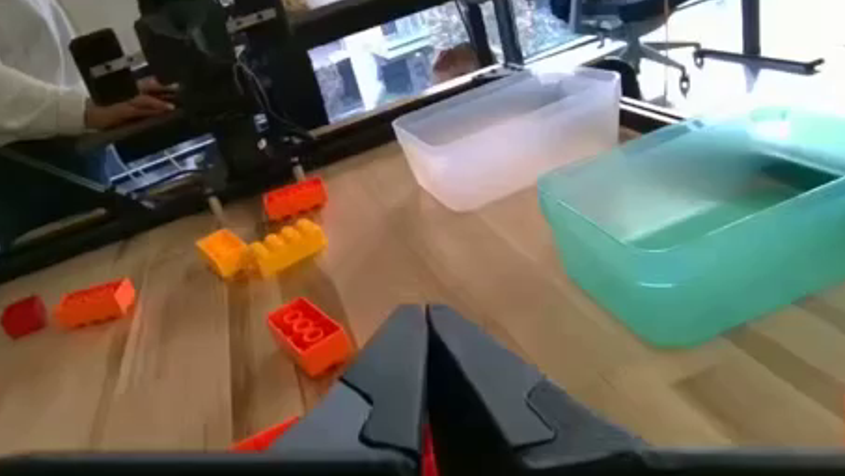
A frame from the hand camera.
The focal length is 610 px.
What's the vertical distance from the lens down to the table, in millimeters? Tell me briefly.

It's 238 millimetres up.

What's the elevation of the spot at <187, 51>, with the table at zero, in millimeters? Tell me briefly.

Its height is 192 millimetres.

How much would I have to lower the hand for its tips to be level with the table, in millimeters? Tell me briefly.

The drop is 173 millimetres.

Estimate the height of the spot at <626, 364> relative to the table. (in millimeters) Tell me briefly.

It's 0 millimetres up.

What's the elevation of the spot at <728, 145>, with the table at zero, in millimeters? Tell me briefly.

It's 37 millimetres up.

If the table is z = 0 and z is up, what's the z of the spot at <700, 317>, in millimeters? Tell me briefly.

It's 18 millimetres up.

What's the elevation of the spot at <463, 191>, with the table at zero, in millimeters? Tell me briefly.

Its height is 21 millimetres.

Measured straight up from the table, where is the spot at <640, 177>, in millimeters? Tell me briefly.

Its height is 39 millimetres.

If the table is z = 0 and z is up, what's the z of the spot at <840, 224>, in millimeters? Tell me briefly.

Its height is 42 millimetres.

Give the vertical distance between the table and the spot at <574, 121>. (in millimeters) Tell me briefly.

It's 41 millimetres up.

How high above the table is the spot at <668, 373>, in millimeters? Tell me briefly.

Its height is 0 millimetres.

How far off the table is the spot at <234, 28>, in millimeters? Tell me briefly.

Its height is 192 millimetres.

